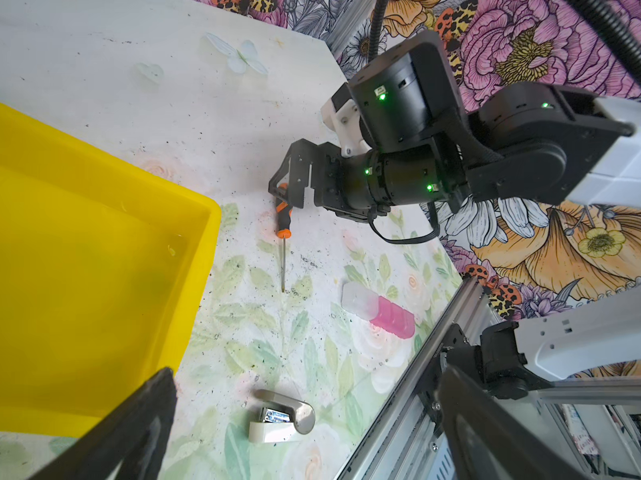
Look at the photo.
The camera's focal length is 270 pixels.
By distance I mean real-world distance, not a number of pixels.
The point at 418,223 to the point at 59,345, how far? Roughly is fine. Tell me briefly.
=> Around 25 inches.
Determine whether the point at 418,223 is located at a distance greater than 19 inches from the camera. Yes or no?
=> Yes
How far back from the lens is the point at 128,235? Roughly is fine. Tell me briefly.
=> 11 inches, roughly.
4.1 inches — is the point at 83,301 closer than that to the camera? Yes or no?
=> No
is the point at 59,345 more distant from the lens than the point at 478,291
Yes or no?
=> No
